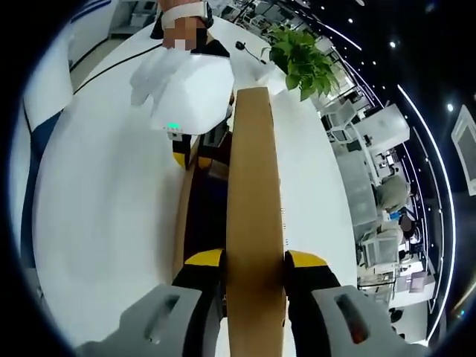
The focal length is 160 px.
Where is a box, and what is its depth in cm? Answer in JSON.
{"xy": [255, 291], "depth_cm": 8.8}
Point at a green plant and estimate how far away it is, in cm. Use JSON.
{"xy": [294, 53], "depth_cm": 41.0}
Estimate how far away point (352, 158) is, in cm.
80.7
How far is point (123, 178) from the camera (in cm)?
20.5
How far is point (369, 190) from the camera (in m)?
0.707
